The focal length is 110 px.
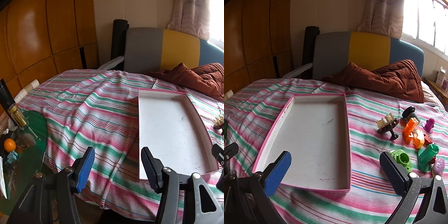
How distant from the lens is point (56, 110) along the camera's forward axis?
363 millimetres

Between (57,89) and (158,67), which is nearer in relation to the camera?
(57,89)

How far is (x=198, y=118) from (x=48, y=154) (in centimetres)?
42.6

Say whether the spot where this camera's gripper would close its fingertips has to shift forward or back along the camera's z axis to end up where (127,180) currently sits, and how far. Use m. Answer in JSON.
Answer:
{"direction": "forward", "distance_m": 0.036}

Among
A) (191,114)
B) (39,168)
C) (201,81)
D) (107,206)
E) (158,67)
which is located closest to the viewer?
(107,206)

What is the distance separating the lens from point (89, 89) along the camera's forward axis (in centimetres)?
44.7

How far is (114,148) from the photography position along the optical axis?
0.710ft

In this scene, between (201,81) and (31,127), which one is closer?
(31,127)

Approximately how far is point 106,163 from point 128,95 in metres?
0.259

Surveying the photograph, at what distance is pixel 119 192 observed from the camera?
149 millimetres

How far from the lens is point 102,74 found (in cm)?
53.6

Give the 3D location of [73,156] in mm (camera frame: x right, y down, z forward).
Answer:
(-87, 96, 211)

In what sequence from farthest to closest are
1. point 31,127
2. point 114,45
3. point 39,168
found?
point 114,45, point 31,127, point 39,168

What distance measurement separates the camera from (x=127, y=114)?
0.309 meters

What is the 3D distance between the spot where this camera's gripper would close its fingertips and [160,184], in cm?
7.5

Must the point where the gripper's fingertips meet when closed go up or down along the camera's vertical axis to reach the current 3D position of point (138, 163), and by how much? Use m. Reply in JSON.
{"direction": "down", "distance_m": 0.054}

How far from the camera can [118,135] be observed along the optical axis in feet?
0.806

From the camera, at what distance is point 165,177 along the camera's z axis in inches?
2.38

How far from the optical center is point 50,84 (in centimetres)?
59.0

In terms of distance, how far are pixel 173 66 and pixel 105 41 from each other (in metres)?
0.948

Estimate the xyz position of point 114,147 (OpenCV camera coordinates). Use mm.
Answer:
(5, 75, 219)

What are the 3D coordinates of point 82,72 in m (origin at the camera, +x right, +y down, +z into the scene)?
(-0.200, -0.266, 0.658)

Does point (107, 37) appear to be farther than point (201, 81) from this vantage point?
Yes

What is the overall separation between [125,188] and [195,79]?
1.647 feet

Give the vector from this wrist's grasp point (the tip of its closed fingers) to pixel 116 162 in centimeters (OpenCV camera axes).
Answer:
(0.1, 5.4, 6.4)

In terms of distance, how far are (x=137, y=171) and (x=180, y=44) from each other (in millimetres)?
1062

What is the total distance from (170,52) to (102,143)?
993 mm
